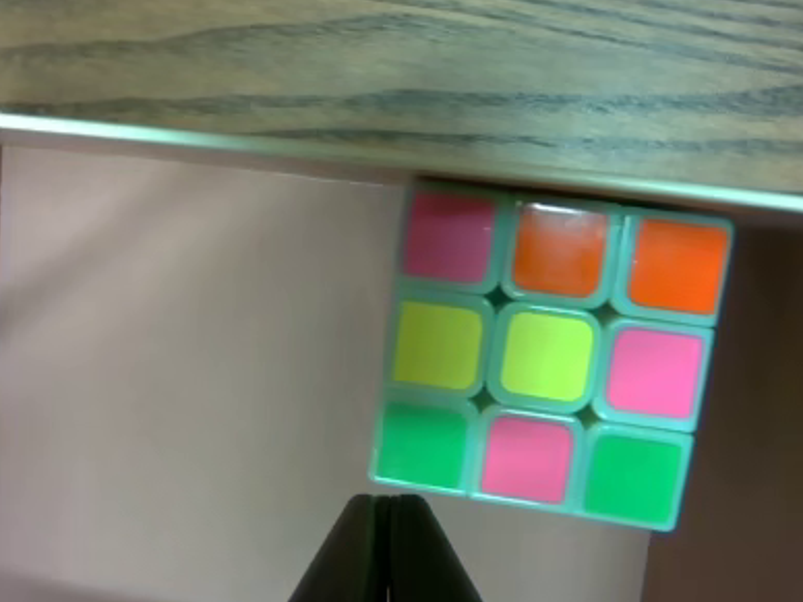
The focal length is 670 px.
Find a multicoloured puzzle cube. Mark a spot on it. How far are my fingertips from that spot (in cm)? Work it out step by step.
Where the fingertips would meet: at (375, 533), depth: about 9.5 cm
Multicoloured puzzle cube: at (559, 290), depth: about 11.3 cm
Ahead = object depth - fingertip depth = 11.3 - 9.5 = 1.8 cm
Right of the fingertips: about 3.1 cm
Down from the fingertips: about -3.4 cm
Distance = sqrt(ahead^2 + right^2 + down^2) = sqrt(1.8^2 + 3.1^2 + (-3.4)^2) = 4.9 cm
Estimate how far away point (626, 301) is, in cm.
11.2
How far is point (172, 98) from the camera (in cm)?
17.7
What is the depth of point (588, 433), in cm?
11.5
